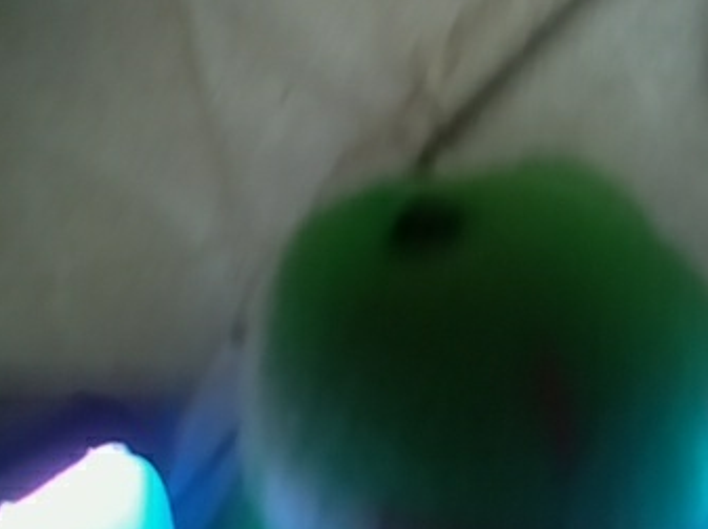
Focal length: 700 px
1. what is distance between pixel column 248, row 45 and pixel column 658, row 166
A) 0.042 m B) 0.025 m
A
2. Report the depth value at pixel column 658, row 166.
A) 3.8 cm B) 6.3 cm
B
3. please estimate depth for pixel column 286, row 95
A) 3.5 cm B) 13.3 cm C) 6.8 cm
C
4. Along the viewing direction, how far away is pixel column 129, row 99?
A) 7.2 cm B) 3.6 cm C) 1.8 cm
A
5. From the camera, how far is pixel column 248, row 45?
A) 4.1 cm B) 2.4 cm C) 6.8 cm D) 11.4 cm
C
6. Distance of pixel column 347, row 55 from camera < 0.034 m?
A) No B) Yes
A
